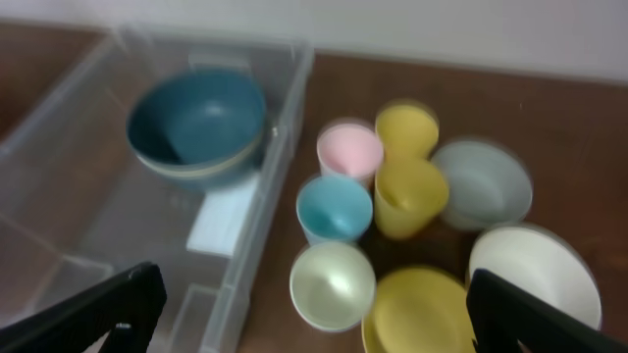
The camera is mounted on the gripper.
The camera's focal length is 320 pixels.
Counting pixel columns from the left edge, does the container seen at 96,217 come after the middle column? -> no
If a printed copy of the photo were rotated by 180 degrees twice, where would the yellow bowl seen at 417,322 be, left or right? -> right
